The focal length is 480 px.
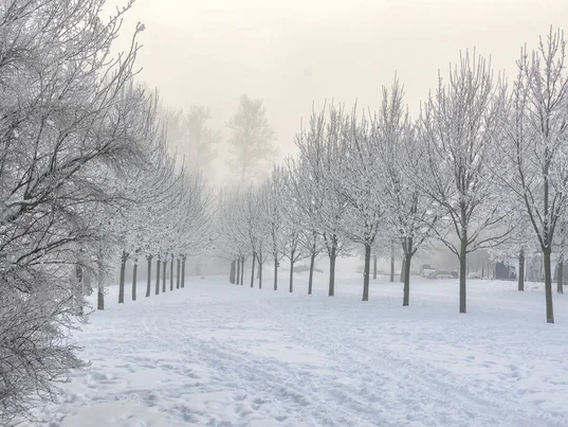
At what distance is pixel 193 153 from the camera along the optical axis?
219ft

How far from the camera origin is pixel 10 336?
15.2 feet

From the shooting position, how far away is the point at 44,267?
6.54 metres

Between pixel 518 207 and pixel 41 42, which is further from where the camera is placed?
pixel 518 207

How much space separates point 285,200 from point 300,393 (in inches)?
775

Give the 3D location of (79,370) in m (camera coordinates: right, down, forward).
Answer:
(-3.38, 2.59, 7.92)

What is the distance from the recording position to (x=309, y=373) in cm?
776

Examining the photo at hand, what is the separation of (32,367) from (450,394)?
5.31 metres

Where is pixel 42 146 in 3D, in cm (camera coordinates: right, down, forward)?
(-286, -79, 566)

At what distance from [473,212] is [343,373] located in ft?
34.0

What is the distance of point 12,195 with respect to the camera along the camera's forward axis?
541cm

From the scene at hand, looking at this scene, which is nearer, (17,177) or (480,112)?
(17,177)

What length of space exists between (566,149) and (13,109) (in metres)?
13.4

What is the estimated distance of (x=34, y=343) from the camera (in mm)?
4997

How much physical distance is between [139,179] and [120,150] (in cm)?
1126

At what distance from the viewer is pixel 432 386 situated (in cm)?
716

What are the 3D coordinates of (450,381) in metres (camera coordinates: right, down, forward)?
(2.50, 2.54, 7.34)

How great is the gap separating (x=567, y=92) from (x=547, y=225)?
3787 millimetres

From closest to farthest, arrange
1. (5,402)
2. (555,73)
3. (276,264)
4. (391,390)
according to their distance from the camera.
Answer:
(5,402)
(391,390)
(555,73)
(276,264)

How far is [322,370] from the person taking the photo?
26.2 feet

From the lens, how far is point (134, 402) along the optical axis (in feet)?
20.9

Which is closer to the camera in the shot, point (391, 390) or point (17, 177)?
point (17, 177)

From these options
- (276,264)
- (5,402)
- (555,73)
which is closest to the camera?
(5,402)
